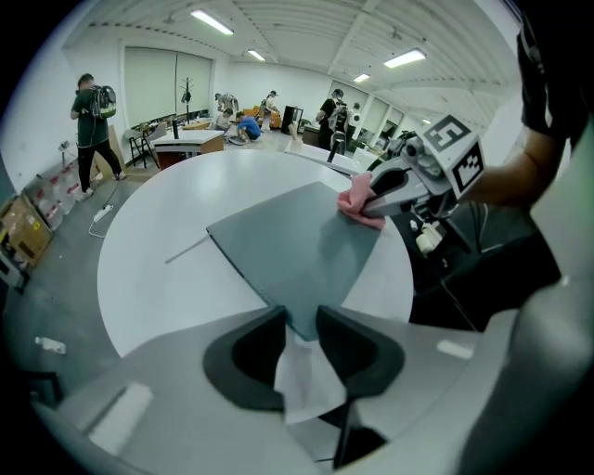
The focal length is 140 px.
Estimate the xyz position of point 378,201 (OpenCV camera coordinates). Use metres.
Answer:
(0.110, -0.050, 0.183)

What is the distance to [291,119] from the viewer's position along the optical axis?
4.282 m

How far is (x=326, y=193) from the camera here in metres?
0.245

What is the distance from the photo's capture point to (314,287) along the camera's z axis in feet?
0.430

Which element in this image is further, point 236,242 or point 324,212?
point 324,212

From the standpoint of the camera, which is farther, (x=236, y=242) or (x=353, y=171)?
(x=353, y=171)

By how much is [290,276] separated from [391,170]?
8.47 inches

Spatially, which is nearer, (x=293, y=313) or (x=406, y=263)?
(x=293, y=313)

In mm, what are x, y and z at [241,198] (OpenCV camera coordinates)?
(-91, -59, 198)

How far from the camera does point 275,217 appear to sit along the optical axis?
0.175m

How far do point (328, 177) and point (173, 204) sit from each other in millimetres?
321

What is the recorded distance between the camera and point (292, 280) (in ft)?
0.424

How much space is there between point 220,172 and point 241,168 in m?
0.045

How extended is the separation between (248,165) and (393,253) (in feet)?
1.089

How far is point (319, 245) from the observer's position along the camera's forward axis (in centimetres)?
16.5

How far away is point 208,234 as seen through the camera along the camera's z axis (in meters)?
0.140

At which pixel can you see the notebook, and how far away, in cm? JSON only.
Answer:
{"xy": [298, 246], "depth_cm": 15.6}

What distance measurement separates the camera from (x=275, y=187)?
9.38 inches
